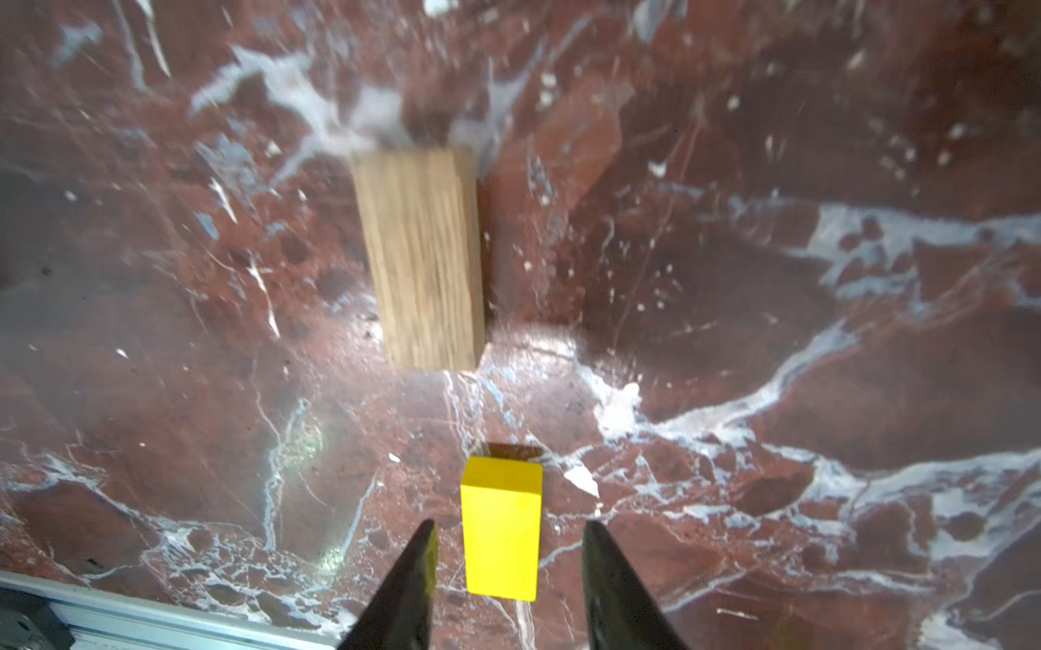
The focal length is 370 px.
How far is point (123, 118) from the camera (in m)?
0.112
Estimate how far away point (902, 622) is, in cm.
15.5
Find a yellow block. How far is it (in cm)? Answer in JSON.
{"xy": [500, 483], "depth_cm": 13.6}
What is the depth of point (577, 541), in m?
0.161
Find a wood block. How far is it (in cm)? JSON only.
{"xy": [417, 188], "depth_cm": 9.4}
